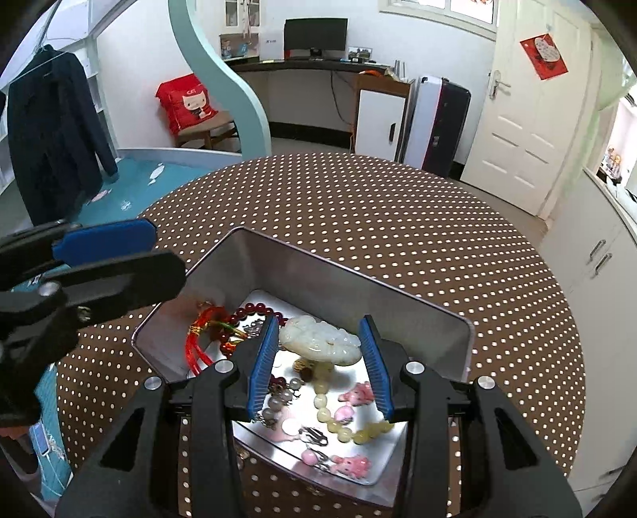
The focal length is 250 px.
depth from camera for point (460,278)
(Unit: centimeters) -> 20.6
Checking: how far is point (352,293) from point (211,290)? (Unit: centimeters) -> 8.5
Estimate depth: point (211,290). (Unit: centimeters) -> 14.0
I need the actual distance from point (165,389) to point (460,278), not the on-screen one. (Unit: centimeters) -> 23.7
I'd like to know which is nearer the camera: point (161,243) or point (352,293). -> point (352,293)
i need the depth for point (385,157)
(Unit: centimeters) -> 142.5
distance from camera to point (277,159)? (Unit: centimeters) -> 34.6
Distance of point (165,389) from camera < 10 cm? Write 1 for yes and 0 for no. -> 1
